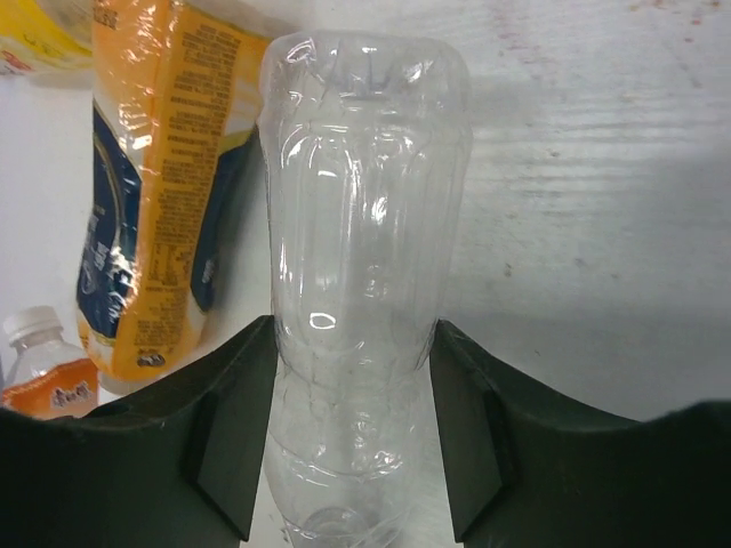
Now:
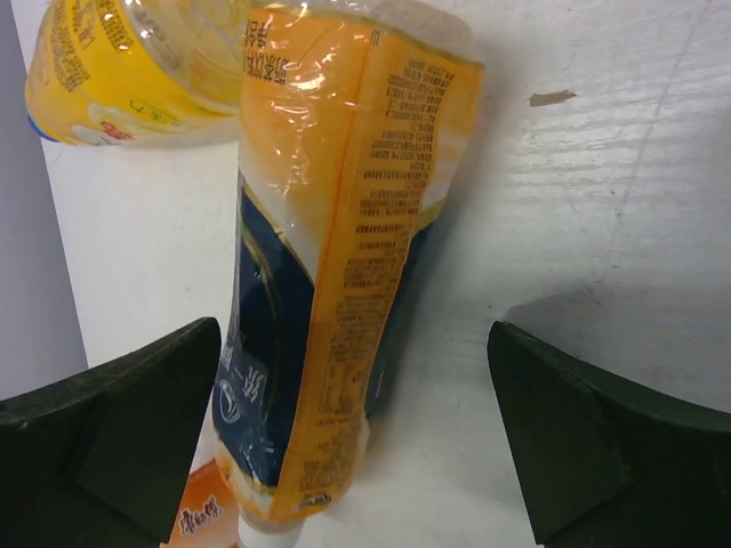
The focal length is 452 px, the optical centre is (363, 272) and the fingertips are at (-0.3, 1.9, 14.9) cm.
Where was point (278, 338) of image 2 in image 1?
[118, 218]
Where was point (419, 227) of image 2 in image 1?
[226, 148]
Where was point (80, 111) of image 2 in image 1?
out of view
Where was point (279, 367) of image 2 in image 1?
[119, 241]
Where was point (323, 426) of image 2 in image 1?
[152, 292]
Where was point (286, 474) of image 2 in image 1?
[122, 328]
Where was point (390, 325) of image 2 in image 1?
[207, 223]
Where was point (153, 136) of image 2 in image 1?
[48, 69]
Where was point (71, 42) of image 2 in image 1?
out of view
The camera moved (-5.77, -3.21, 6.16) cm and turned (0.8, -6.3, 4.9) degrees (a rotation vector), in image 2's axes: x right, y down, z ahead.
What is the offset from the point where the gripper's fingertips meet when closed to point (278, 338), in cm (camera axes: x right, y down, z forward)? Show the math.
In image 1: (118, 218)
Lens distortion: small
Without the rotation = (118, 218) rotated by (-0.8, 6.3, -4.9) degrees = (176, 245)
Parallax in x = 176 - 278 = -102 px
Pixels from centre = 176 - 363 = -187 px
Depth = (focal length * move right - pixels from centre * move ahead) / parallax = (452 * (-5.77) - (-187) * 6.16) / (-102) = (-2608.04 - (-1151.92)) / (-102) = -1456.12 / (-102) = 14.3 cm
Right of the camera = (x - centre x) * depth / focal length = (278 - 363) * 14.3 / 452 = -2.7 cm
Down from the camera = (y - centre y) * depth / focal length = (338 - 272) * 14.3 / 452 = 2.1 cm
From the fingertips = (right, down, depth) - fingertips = (-2.7, 2.1, 14.3) - (-0.3, 1.9, 14.9) = (-2.4, 0.2, -0.6) cm
Between the fingers? maybe
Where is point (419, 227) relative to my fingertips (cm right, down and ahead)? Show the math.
In image 1: (226, 148)
Lens distortion: small
Without the rotation = (226, 148) rotated by (-0.8, 6.3, -4.9) degrees = (270, 168)
Parallax in x = 270 - 419 = -149 px
Pixels from centre = 270 - 363 = -93 px
Depth = (focal length * move right - pixels from centre * move ahead) / parallax = (452 * (-5.77) - (-93) * 6.16) / (-149) = (-2608.04 - (-572.88)) / (-149) = -2035.16 / (-149) = 13.7 cm
Right of the camera = (x - centre x) * depth / focal length = (419 - 363) * 13.7 / 452 = 1.7 cm
Down from the camera = (y - centre y) * depth / focal length = (227 - 272) * 13.7 / 452 = -1.4 cm
From the fingertips = (right, down, depth) - fingertips = (1.7, -1.4, 13.7) - (-0.3, 1.9, 14.9) = (2.0, -3.3, -1.2) cm
Between the fingers? no
